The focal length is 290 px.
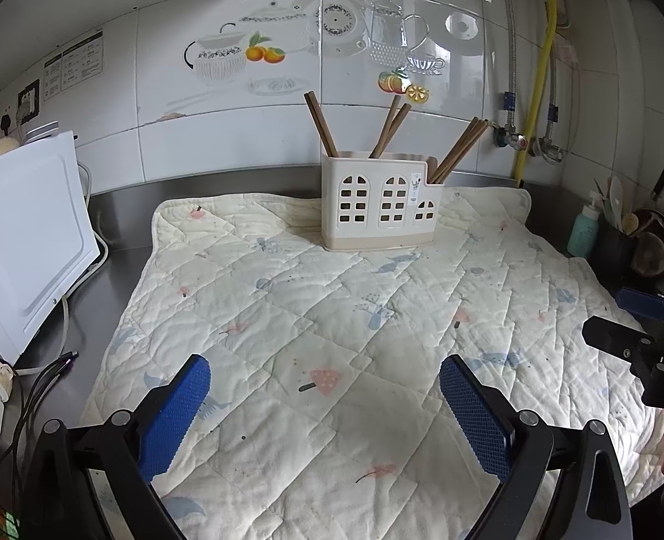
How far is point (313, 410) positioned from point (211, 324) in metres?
0.149

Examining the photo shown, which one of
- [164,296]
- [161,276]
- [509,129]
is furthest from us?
[509,129]

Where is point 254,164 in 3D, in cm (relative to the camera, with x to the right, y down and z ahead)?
(-13.3, -18.4, 46.1)

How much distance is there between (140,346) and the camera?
24.2 centimetres

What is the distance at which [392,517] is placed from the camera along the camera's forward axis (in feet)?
0.418

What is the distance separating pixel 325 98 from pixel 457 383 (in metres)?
0.468

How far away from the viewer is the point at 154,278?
0.355 metres

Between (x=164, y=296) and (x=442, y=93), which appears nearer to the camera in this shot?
(x=164, y=296)

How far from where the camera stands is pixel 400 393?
21.8 cm

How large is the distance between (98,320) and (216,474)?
28.4 centimetres

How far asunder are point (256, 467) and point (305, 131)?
0.471 m

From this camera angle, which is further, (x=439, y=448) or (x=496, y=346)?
(x=496, y=346)

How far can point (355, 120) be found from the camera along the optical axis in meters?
0.448

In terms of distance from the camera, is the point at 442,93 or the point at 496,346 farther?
the point at 442,93

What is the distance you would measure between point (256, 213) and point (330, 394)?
0.340 meters

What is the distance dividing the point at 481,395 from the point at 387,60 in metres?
0.518

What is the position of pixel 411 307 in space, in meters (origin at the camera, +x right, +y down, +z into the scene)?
(0.092, 0.042, 0.319)

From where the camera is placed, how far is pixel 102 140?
362 mm

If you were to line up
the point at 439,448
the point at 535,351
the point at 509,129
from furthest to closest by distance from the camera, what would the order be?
the point at 509,129, the point at 535,351, the point at 439,448

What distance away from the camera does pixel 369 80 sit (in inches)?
16.23

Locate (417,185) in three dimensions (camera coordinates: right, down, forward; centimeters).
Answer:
(12.9, -12.7, 40.3)

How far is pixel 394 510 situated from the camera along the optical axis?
0.132m

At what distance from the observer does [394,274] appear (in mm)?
381
